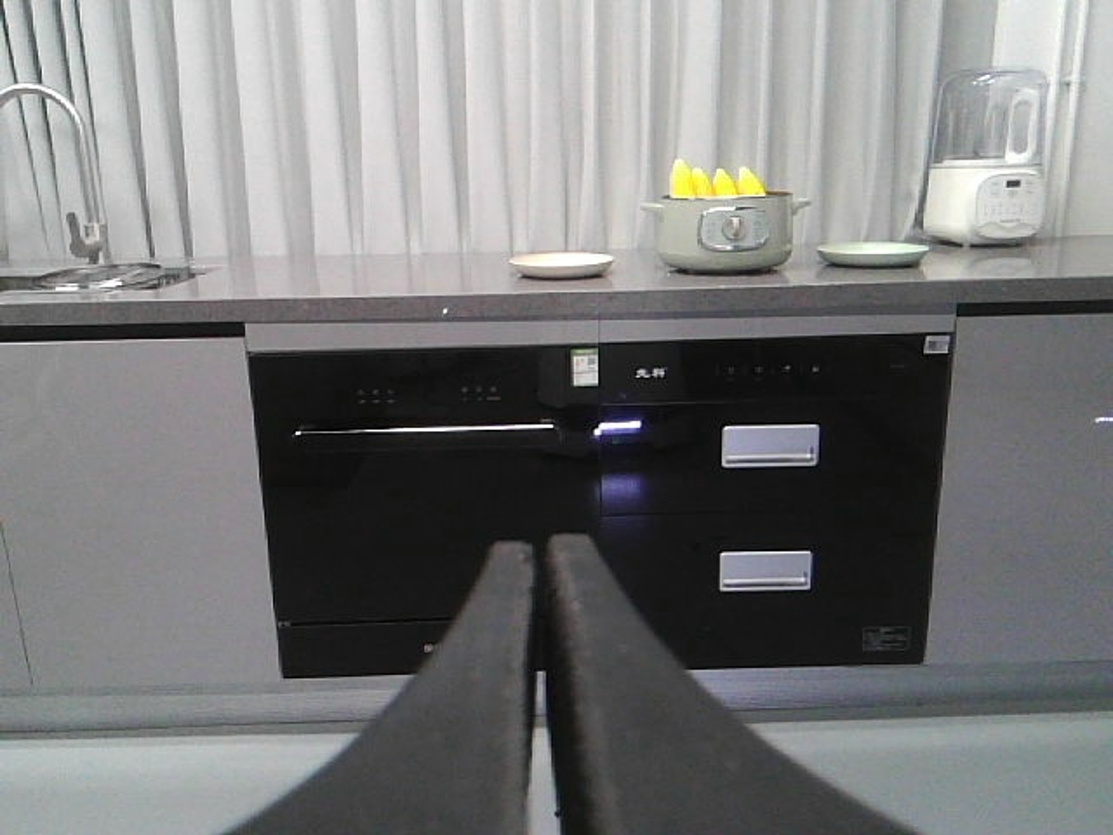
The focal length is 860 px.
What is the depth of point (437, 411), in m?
1.46
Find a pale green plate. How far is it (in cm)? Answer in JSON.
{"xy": [872, 254], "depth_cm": 153.1}
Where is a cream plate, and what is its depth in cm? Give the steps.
Pixel: (562, 265)
Endpoints: (510, 266), (611, 266)
Apparent size = 611 − 510 = 101 px
Real size ≈ 18.2 cm
Distance from the camera = focal length × real size / apparent size = 860 × 18.2 / 101 = 155.0 cm
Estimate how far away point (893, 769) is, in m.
1.48
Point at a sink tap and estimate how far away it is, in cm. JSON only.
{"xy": [93, 232], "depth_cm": 180.3}
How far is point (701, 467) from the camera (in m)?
1.49
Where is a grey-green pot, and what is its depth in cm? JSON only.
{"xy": [726, 233], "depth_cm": 147.1}
